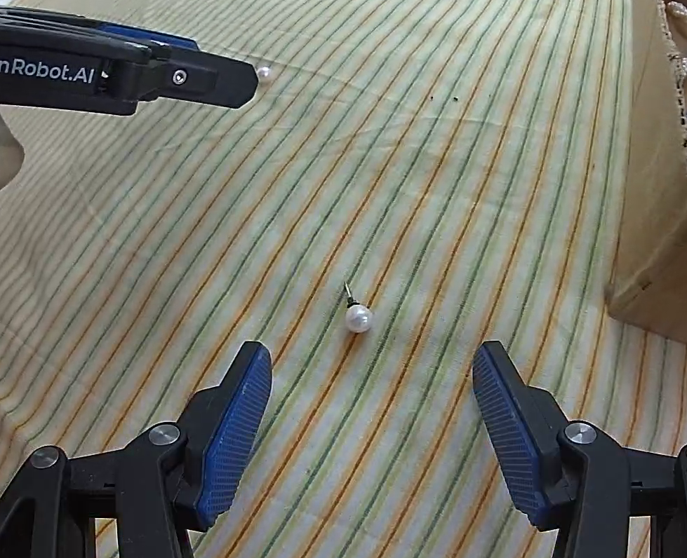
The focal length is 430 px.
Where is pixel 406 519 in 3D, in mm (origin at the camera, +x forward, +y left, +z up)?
(109, -17, -69)

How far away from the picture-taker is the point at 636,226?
0.111 m

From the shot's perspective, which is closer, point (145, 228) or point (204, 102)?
point (204, 102)

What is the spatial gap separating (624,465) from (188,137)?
200 mm

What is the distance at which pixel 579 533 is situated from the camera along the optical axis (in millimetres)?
51

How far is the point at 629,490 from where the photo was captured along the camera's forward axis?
5.6 centimetres

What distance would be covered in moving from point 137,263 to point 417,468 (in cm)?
12.7

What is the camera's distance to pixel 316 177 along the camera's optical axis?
0.533 feet

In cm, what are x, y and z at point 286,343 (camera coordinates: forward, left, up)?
(13.7, 1.8, -2.1)

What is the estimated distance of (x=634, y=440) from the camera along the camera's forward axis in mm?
104

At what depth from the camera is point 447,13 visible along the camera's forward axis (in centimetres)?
20.1

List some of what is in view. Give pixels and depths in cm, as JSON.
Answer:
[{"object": "cardboard box", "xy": [654, 165], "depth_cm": 10.0}]

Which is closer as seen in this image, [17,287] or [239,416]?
[239,416]

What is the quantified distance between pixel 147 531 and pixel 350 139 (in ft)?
0.502

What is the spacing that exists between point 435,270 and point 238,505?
0.321ft

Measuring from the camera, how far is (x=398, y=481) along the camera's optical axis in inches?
4.49

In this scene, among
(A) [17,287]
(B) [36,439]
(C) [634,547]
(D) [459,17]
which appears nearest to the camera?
(C) [634,547]

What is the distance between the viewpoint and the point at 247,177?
16.7 centimetres
